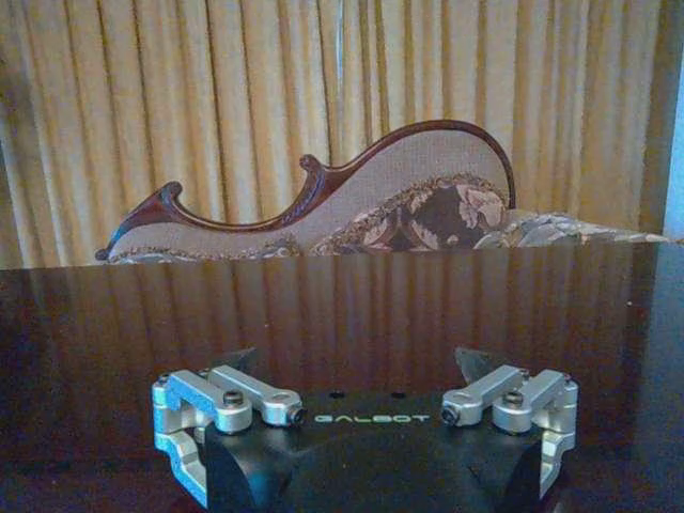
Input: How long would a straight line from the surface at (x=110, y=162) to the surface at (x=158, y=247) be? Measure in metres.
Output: I get 0.96 m.
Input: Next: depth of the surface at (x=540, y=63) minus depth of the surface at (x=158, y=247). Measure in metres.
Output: My estimate is 0.54 m.
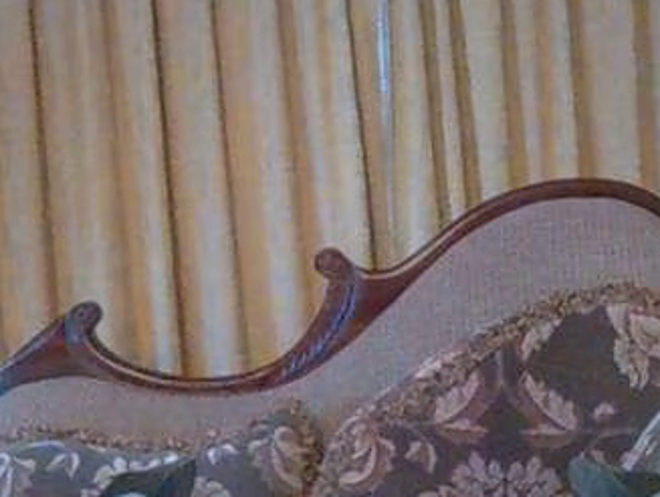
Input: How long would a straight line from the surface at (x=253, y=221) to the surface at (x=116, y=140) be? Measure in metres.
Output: I get 0.45 m.
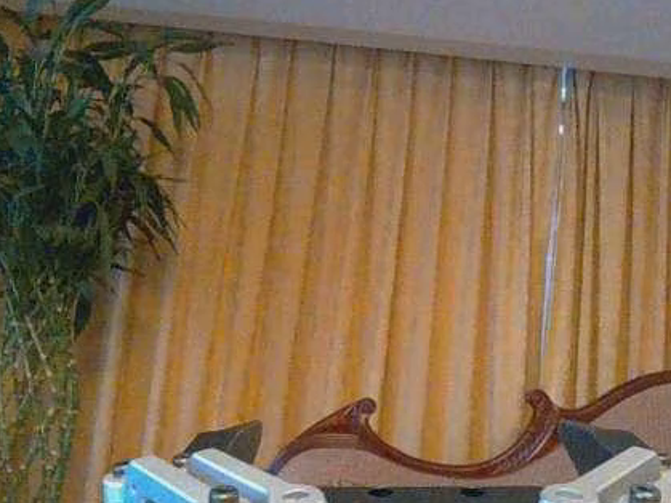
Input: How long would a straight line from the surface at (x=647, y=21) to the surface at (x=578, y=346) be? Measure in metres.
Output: I get 1.24 m.
